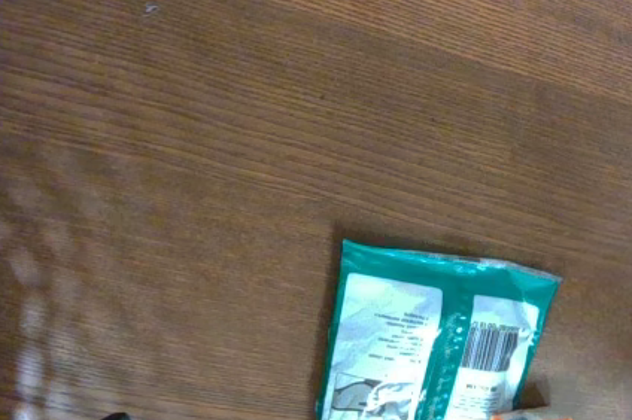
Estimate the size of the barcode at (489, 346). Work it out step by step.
Real size ≈ 3.3 cm
Opposite edges: (466, 343), (514, 351)
Apparent size = √((514 - 466)² + (351 - 343)²) = 49 px
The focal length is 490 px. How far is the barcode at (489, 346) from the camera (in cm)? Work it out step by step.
Distance = focal length · real size / apparent size = 490 · 3.3 / 49 = 33.0 cm
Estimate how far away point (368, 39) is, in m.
0.29
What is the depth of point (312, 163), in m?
0.29
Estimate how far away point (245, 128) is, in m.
0.28
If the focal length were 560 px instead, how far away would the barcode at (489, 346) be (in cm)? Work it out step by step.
Distance = focal length · real size / apparent size = 560 · 3.3 / 49 = 37.7 cm
